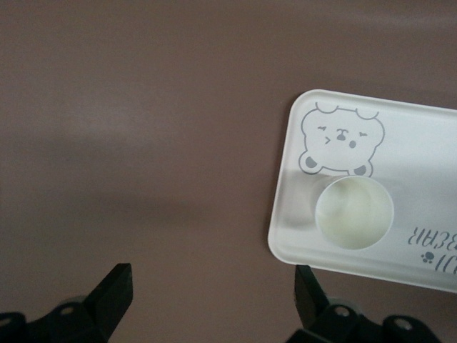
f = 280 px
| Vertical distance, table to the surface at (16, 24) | 0.0 cm. |
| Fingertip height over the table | 20.3 cm. |
